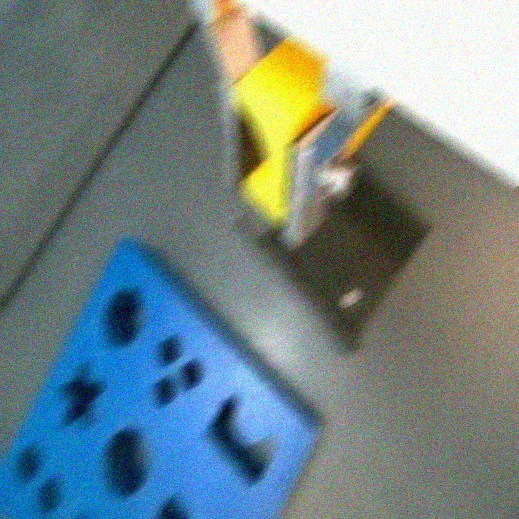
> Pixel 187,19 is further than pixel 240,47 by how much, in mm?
259 mm.
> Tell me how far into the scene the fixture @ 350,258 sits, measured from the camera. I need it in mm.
303 mm.
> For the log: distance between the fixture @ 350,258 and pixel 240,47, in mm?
213 mm.
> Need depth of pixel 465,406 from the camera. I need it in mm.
269 mm.
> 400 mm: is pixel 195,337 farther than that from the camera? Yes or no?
No.
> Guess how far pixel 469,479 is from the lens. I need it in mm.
261 mm.
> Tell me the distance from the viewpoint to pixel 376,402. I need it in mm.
285 mm.
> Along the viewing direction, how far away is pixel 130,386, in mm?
288 mm.
